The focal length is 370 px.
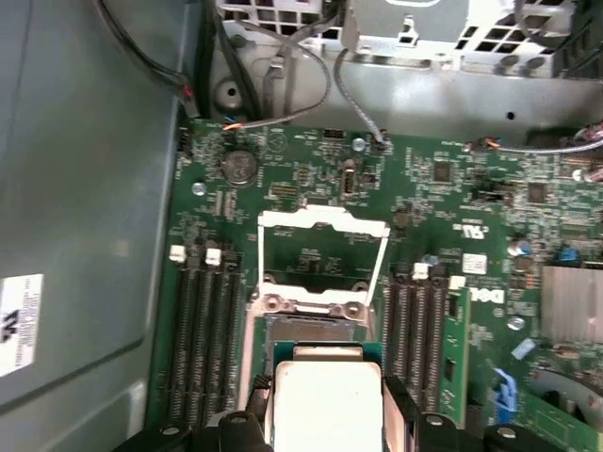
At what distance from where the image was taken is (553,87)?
0.805ft

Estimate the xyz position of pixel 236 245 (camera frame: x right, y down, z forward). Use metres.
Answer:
(-0.040, 0.009, 0.224)

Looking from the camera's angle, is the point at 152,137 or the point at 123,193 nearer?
the point at 123,193

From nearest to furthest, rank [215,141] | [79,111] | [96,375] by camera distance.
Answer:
1. [79,111]
2. [96,375]
3. [215,141]

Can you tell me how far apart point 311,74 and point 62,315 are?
20.1 centimetres

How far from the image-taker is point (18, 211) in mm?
111

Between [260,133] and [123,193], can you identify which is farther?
[260,133]

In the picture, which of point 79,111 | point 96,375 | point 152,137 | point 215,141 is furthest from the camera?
point 215,141

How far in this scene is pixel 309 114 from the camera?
9.65 inches

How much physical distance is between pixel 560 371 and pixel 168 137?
266 millimetres

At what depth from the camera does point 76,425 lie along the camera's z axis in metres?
0.15

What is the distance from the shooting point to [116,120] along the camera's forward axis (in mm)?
162

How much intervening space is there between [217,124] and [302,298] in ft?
0.39

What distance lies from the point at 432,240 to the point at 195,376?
0.16m

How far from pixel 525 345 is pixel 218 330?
0.18 metres

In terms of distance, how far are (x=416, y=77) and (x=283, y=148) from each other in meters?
0.10

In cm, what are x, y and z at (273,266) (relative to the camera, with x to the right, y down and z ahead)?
(-1.7, 2.1, 22.3)

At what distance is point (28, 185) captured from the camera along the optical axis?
11.4cm

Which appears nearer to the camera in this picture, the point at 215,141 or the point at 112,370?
the point at 112,370

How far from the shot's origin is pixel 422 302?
8.48 inches

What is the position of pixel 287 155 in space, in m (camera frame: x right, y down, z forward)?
(-0.009, -0.046, 0.229)

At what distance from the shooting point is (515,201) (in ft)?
0.74

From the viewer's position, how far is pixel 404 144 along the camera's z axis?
229 millimetres
